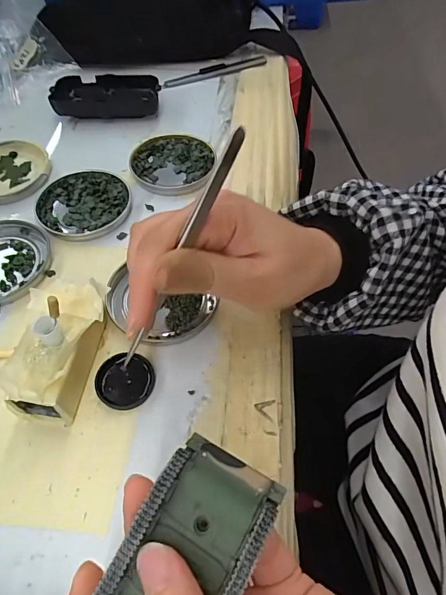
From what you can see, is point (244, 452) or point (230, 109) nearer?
point (244, 452)

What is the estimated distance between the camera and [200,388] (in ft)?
0.830

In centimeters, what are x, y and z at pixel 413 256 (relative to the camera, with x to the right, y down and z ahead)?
(12.3, -2.6, 26.1)

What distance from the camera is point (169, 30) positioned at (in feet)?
1.712

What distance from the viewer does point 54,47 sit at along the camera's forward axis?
18.15 inches

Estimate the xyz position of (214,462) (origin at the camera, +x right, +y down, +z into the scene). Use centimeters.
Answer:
(-0.3, 6.6, 16.1)

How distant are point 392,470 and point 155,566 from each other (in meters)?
0.189

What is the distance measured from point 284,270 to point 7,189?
0.283 meters

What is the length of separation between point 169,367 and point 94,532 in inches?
3.82

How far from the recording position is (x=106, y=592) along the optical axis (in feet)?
0.450

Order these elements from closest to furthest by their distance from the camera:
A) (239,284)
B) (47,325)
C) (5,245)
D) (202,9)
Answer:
1. (239,284)
2. (47,325)
3. (5,245)
4. (202,9)

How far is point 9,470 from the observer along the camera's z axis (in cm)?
22.6

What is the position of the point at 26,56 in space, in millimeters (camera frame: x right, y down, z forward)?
(-235, -289, 469)

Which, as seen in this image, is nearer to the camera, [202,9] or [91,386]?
[91,386]

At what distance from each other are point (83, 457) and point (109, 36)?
1.855 ft

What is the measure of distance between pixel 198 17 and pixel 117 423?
495 mm

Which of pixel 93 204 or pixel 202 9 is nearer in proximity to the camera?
pixel 93 204

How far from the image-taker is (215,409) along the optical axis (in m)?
0.247

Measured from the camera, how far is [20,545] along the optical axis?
206mm

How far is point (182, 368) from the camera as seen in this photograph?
0.259 meters

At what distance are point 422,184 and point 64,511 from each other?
34.3 centimetres

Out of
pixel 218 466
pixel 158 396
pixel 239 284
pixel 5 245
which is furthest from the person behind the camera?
pixel 5 245

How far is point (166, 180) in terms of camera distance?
0.365m
